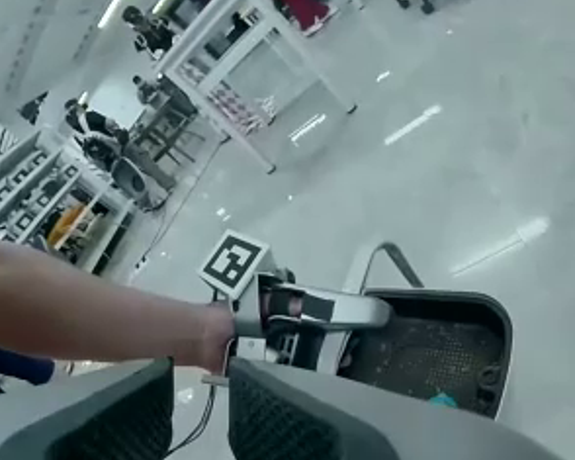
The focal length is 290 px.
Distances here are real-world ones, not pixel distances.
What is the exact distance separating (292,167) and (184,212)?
1076mm

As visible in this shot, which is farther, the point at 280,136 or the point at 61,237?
the point at 61,237

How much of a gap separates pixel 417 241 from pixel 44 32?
4.314 m

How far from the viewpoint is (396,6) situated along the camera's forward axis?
171.1 cm

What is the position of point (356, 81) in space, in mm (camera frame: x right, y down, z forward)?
(378, -741, 1449)

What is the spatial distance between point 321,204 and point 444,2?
1.309 meters

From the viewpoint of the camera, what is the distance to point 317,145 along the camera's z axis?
132.5 cm

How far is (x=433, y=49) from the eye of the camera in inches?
44.74

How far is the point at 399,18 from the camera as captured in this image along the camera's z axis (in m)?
1.559

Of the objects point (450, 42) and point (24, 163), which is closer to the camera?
point (450, 42)

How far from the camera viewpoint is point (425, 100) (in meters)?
0.991

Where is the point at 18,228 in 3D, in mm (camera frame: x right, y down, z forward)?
(-2707, -3, 2230)

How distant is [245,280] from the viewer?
271 millimetres

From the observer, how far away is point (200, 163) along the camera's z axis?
2684mm

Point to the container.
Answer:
(439, 353)

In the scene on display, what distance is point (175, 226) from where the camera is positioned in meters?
2.033

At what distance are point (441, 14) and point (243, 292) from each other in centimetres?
167.5

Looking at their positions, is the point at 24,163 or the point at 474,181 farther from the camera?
the point at 24,163
